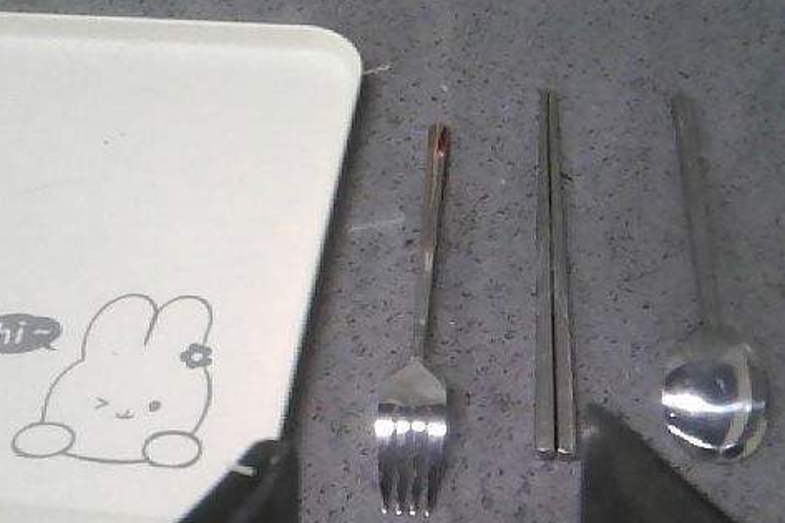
If the spoon near (x=716, y=397) and the utensil near (x=556, y=414) swapped places, which way would the utensil near (x=556, y=414) have to move across the image, right or left?
[A] left
[B] right
[B] right
Would moving the spoon near (x=716, y=397) rightward in the camera view bring it horizontally closer to the utensil near (x=556, y=414)?
[A] no
[B] yes
[A] no
Is the plate near (x=121, y=180) most distant from the right or left edge of the photo?
[A] right
[B] left
[A] right
If this photo were rotated 180 degrees, which side would the plate near (x=121, y=180) be on, right or left?
[A] left
[B] right
[B] right
